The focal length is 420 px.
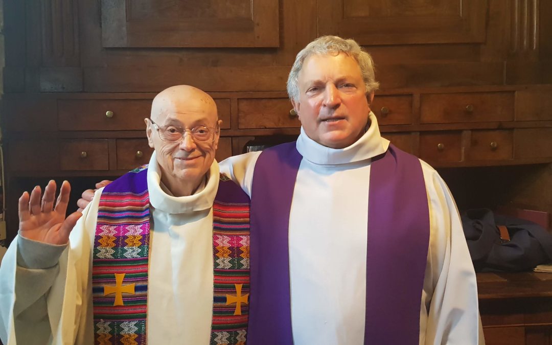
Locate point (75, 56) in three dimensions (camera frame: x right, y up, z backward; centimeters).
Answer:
(-102, 59, -214)

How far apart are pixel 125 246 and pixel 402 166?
1016 mm

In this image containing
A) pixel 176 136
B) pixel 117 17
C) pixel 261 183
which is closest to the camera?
pixel 176 136

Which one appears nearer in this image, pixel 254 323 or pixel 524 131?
pixel 254 323

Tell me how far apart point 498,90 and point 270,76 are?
1181 millimetres

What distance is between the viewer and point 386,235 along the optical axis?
4.76 ft

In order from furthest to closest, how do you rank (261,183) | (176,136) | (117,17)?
(117,17) → (261,183) → (176,136)

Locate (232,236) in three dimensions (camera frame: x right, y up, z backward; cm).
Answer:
(-15, -22, -147)

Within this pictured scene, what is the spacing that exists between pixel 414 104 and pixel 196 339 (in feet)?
5.07

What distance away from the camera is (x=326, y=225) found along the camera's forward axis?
4.82 ft

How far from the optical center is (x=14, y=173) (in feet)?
6.52

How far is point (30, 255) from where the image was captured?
46.5 inches

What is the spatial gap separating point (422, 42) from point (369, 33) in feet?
0.97

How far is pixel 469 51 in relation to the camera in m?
2.33

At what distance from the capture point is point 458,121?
2.19 meters

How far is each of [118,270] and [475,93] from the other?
189cm

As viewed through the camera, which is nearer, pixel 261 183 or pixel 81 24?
pixel 261 183

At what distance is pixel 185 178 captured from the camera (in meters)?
1.33

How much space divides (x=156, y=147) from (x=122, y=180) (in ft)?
0.84

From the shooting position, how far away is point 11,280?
3.89 ft

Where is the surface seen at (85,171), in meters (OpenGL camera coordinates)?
(-0.93, 0.00, -2.05)

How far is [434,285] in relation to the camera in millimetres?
1500
